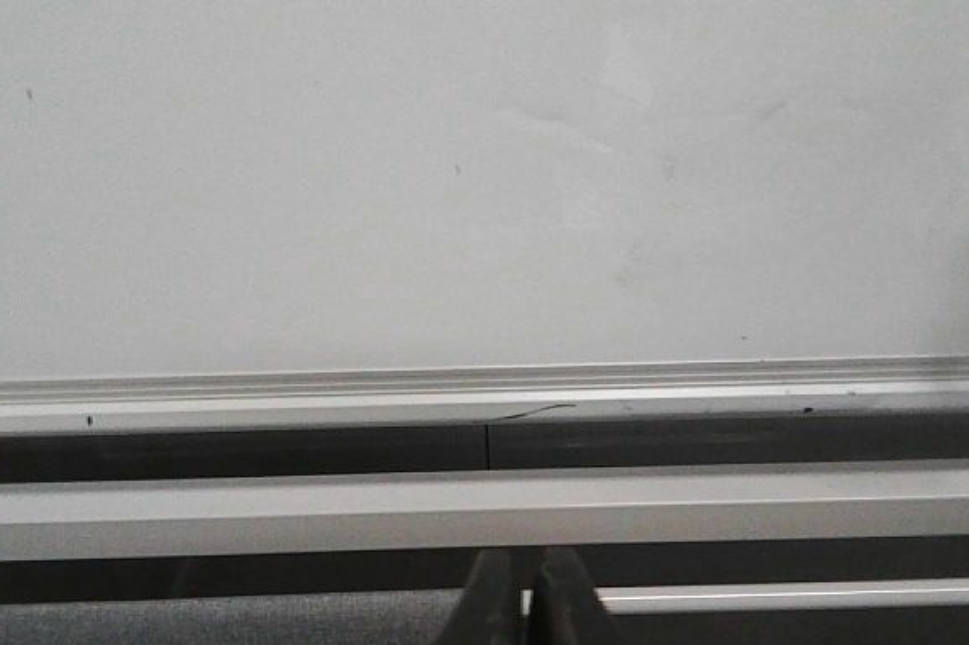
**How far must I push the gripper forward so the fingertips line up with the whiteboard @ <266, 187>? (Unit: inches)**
about 5.0 in

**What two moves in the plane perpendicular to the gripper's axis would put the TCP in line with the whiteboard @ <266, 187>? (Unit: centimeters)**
6.6 cm to the left, 4.0 cm up

